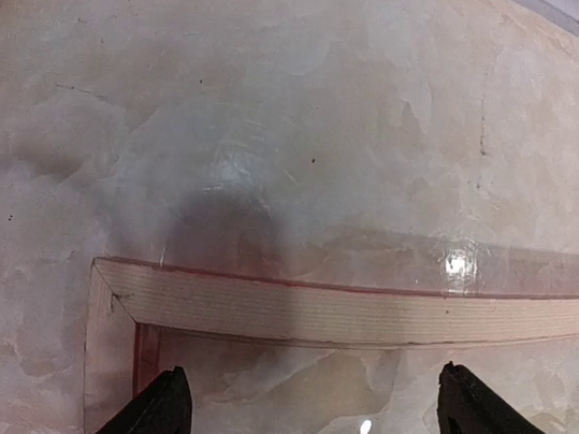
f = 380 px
[request] Which of the two, the surface at 85,274 or the surface at 429,198, is further from the camera?
[reply] The surface at 429,198.
[request] How far from the camera would you say the surface at 553,387 is?
[reply] 0.139 m.
[request] How far away from the viewer does the surface at 57,13 sit?
[reply] 0.117 m.
[request] From the camera, how far is the pale wood rail seen at 339,313?
[reply] 0.105 m.
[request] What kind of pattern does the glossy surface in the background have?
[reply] It has a marble-like pattern of cloudy pale patches and veins.
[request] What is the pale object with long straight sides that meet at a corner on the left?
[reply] A wooden frame
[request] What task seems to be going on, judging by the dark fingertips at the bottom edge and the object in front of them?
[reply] The gripper seems to be approaching a wooden frame, perhaps to pick it up or move it.
